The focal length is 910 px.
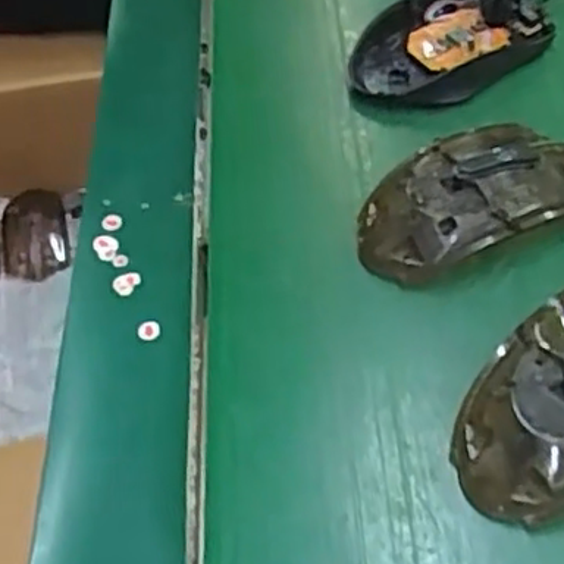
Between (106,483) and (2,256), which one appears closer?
(106,483)

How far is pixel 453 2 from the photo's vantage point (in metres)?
0.470

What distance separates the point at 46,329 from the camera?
828 millimetres

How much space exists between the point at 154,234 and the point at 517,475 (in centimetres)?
18.0

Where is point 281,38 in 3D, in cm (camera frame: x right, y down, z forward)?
(-0.1, -13.8, 50.2)

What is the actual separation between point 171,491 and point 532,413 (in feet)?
0.415

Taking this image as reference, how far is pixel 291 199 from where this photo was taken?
41.7 centimetres

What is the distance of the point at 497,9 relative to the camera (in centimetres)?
45.0

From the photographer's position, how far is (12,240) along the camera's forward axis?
0.898m

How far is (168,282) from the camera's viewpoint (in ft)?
1.248

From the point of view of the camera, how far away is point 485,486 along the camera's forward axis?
1.035 ft

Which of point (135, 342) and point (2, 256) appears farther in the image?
point (2, 256)

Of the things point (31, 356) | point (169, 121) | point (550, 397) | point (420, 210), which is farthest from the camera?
point (31, 356)

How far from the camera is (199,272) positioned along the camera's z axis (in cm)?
38.8

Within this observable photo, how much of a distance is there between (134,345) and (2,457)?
304mm

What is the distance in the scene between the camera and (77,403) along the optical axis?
351mm

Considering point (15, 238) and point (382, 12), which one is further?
point (15, 238)

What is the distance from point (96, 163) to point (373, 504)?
20.3 cm

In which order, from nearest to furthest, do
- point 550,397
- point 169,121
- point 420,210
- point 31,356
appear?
1. point 550,397
2. point 420,210
3. point 169,121
4. point 31,356

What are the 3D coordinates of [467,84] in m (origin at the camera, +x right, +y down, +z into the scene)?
(0.090, -0.096, 0.428)

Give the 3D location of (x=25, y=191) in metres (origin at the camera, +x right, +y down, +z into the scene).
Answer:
(-0.259, -0.094, 0.938)

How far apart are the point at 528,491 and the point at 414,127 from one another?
189mm

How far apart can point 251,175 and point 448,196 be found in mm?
112
